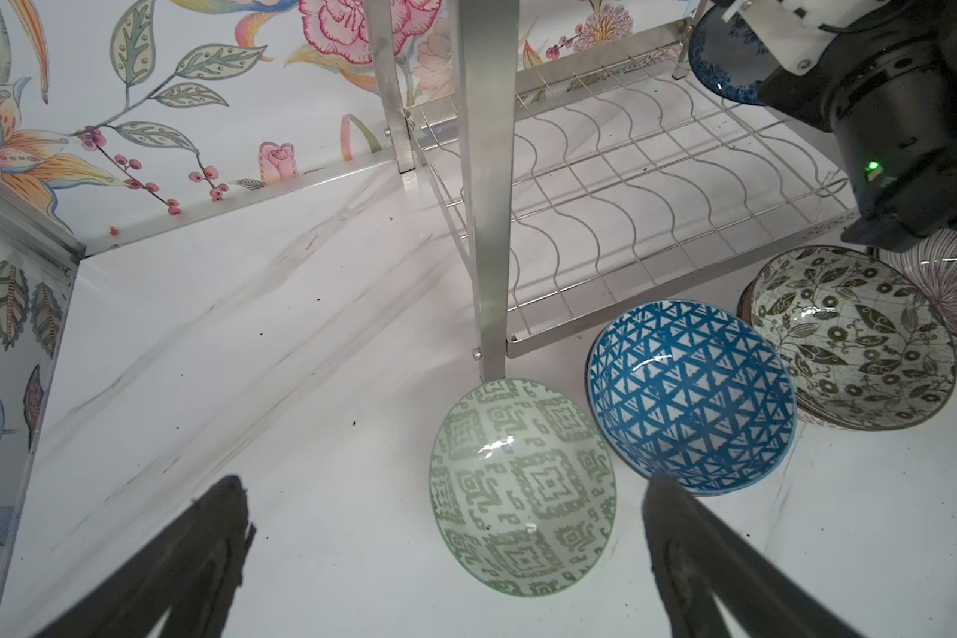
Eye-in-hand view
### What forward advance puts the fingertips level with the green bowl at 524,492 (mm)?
134mm

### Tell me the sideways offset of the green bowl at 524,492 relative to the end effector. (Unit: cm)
right: 6.0cm

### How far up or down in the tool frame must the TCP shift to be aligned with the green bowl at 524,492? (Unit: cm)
down: 18.3cm

